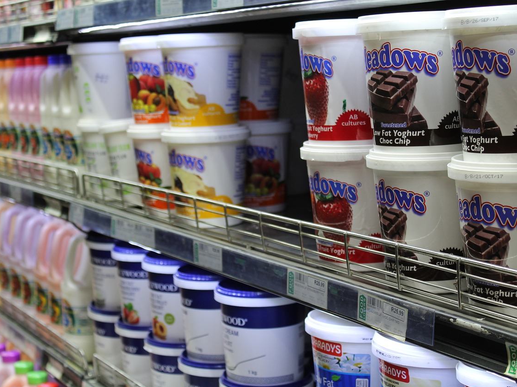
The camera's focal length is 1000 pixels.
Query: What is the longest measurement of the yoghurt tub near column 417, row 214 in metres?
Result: Along its longest axis, the yoghurt tub near column 417, row 214 measures 0.18 m.
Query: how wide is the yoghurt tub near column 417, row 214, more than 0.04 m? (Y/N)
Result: Y
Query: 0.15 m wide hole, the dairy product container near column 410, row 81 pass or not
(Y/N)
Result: Y
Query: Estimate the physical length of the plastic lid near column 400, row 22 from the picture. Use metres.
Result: The longest measurement of the plastic lid near column 400, row 22 is around 0.10 m.
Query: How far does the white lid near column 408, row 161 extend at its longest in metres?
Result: The longest measurement of the white lid near column 408, row 161 is around 0.10 m.
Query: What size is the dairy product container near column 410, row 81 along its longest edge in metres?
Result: End to end, the dairy product container near column 410, row 81 spans about 0.17 m.
